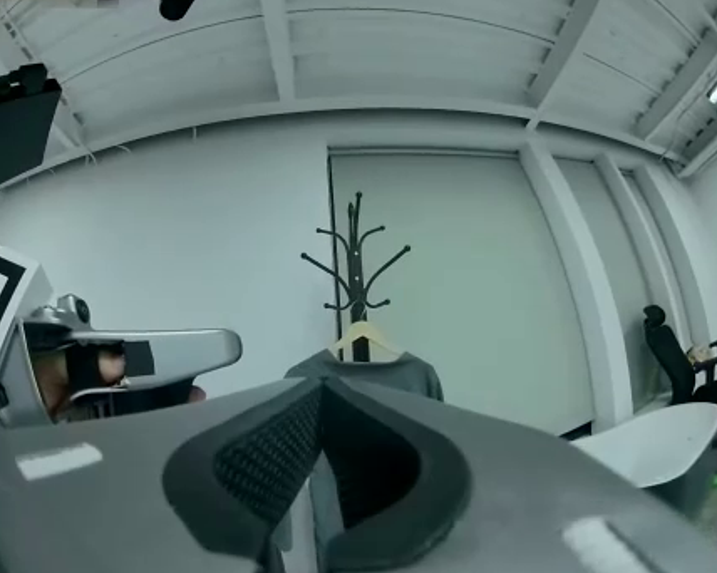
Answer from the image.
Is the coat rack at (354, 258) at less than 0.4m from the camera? No.
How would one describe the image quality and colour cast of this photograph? The image is slightly soft, with wide-angle distortion and a cool, greenish tint.
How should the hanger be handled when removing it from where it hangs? Lift it gently by the hook, keeping it level.
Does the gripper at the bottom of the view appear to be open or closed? The tips of the gripper's fingers appear to be together, so it looks closed.
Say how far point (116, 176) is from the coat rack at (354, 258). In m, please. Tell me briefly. About 1.98m, straight-line.
